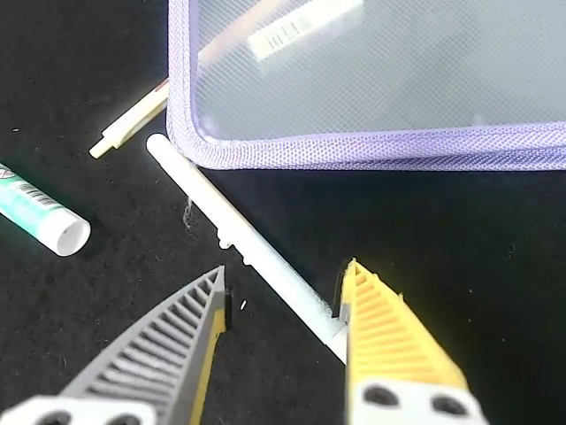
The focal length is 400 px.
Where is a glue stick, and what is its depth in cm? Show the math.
Position in the image: (54, 225)
Edge pixels: (24, 230), (47, 196)
Span in pixels = sqrt((47 - 24)^2 + (230 - 196)^2) = 41 px
Actual span ≈ 2.0 cm
Depth = focal length * actual span / span in pixels = 400 * 2.0 / 41 = 19.5 cm
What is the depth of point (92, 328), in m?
0.200
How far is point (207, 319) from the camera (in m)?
0.108
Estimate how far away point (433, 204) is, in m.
0.175
